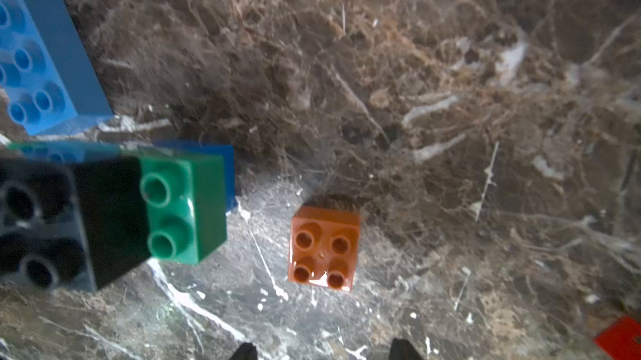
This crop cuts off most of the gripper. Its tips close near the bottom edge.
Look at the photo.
If the gripper moves 5cm in the direction it points, is it still short of the orange square brick, or not?
(A) No
(B) Yes

(A) No

Camera frame question: should the TCP go up or down to point at the orange square brick?
(A) down
(B) up

(B) up

